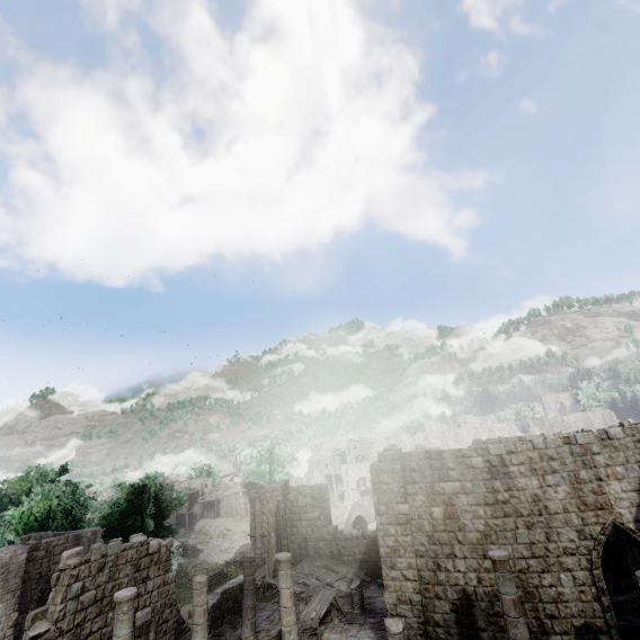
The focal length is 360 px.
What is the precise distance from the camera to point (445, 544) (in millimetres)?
13852

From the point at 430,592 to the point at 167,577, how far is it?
34.7 feet

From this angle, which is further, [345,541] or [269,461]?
[269,461]

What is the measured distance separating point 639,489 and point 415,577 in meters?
8.23

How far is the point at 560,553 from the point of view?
12.8 m

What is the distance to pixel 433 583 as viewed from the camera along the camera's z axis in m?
13.7

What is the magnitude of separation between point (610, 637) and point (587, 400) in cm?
8043

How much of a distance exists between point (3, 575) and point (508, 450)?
26.3 meters

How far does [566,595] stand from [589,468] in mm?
4162

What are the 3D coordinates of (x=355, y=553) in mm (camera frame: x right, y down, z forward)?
(2212, 14770, 23473)

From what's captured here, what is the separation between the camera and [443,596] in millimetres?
13472

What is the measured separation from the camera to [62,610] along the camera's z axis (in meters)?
11.4

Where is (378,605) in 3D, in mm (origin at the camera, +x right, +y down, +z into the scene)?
(2830, 14045, 18398)

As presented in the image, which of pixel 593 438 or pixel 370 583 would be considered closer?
pixel 593 438

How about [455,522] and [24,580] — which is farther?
[24,580]

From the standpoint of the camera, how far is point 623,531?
41.0ft

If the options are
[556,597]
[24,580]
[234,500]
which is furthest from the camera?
[234,500]

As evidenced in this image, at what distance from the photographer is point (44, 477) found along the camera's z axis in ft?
138

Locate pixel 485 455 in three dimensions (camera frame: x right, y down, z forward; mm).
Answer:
(6388, 5270, 14321)

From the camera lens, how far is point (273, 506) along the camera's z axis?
992 inches

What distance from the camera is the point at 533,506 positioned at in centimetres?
1338

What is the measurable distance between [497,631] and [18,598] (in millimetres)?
24117

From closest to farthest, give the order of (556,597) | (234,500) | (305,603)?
(556,597)
(305,603)
(234,500)
